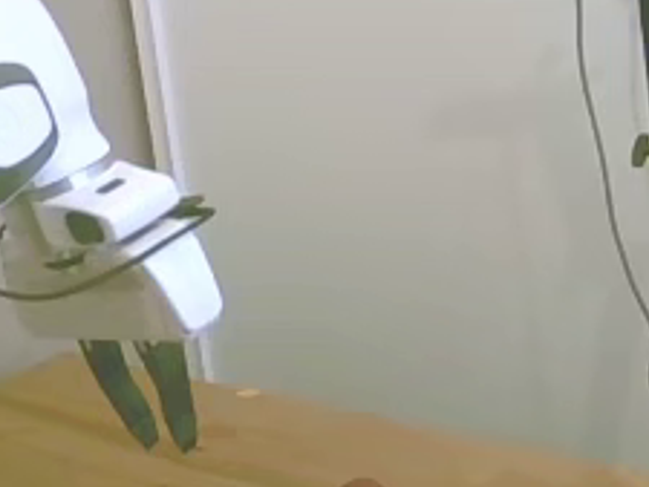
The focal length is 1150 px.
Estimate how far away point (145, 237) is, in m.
0.742
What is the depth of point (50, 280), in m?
0.840
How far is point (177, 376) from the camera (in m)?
0.821
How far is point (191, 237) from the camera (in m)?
0.756
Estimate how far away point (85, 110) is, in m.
0.773
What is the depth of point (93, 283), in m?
0.803
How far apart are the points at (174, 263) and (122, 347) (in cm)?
13.2
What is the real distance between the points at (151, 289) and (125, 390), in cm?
12.5
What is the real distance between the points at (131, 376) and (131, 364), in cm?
0.8
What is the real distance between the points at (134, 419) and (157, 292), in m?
0.148
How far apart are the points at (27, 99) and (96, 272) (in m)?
0.144
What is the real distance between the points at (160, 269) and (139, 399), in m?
0.160
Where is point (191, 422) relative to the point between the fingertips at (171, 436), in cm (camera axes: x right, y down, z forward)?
1.6, -1.4, -1.8
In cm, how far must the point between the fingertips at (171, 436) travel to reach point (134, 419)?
3.1
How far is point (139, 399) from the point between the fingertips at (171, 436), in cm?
3.6
